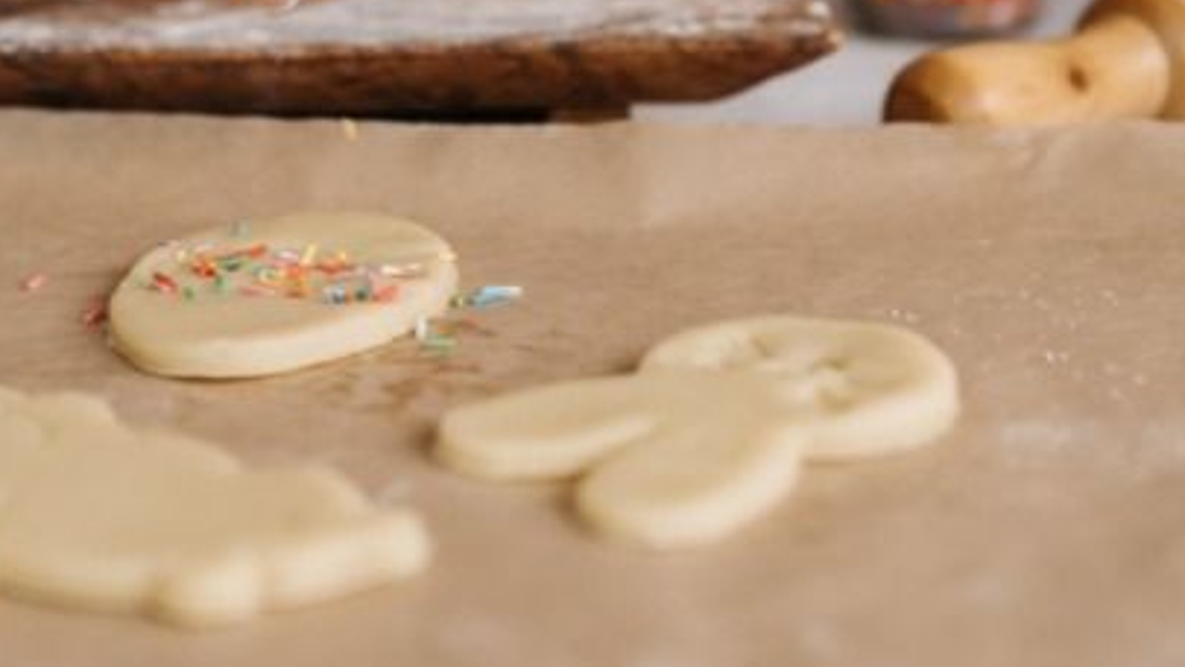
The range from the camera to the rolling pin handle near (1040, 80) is 0.71 meters.
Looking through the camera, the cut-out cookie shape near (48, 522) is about 0.55 meters away.
